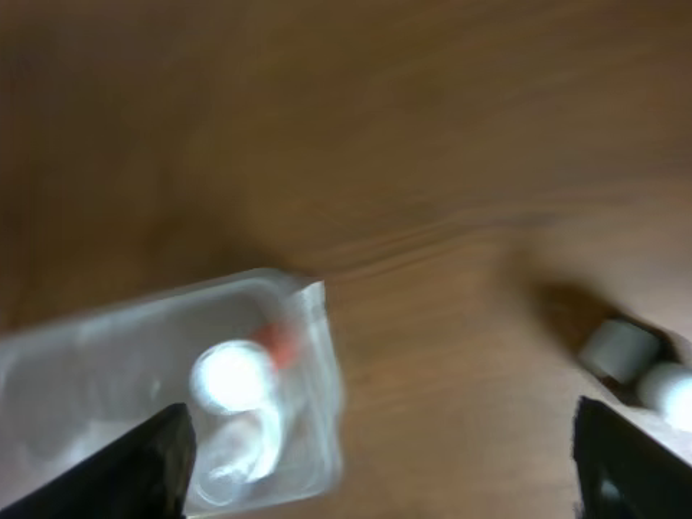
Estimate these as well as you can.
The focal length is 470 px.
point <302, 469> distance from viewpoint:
37.1 centimetres.
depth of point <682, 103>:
30.4 centimetres.
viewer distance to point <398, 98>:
33.5 centimetres.
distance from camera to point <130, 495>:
7.2 centimetres.
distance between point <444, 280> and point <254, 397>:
17.3 centimetres.
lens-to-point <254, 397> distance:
22.0 centimetres.
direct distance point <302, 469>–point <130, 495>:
32.5 centimetres.
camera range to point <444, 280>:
34.0 centimetres.
